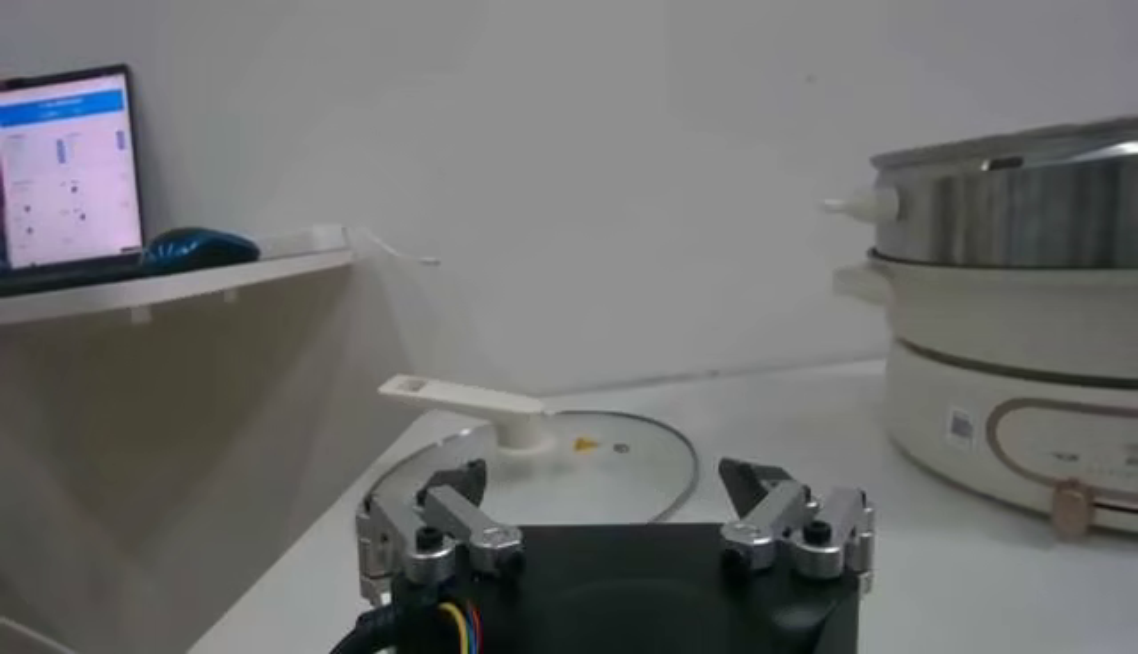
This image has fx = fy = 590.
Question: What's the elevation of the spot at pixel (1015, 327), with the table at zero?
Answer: Approx. 118 millimeters.

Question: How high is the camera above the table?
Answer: Approx. 213 millimeters.

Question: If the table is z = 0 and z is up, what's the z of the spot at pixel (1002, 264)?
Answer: Approx. 154 millimeters.

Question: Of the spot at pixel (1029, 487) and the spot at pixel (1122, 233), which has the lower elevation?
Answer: The spot at pixel (1029, 487).

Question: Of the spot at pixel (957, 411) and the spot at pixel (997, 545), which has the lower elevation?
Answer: The spot at pixel (997, 545).

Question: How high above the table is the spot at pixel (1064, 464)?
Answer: Approx. 42 millimeters.

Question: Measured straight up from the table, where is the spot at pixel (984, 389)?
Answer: Approx. 77 millimeters.

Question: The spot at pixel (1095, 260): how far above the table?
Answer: Approx. 156 millimeters.

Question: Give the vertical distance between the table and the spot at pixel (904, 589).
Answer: Approx. 0 millimeters.

